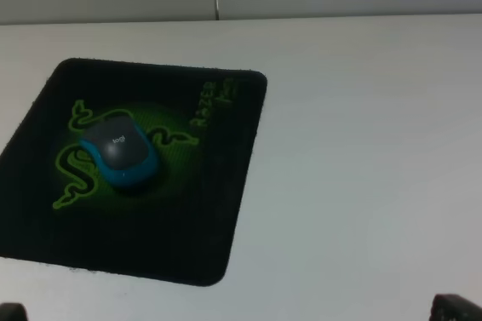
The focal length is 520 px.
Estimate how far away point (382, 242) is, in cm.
42.8
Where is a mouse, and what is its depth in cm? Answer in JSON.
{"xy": [125, 157], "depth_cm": 46.4}
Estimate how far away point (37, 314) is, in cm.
41.1
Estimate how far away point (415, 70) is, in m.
0.557
